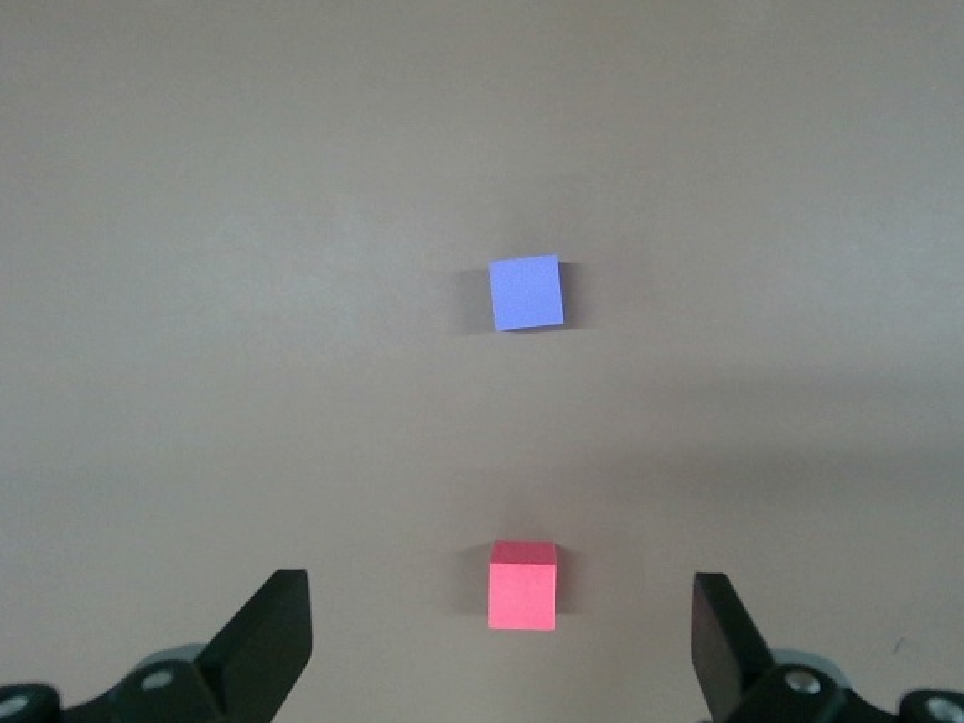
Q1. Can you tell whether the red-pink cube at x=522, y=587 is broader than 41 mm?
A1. Yes.

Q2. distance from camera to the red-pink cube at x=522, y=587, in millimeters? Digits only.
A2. 584

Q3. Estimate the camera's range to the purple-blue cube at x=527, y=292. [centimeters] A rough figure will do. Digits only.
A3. 57

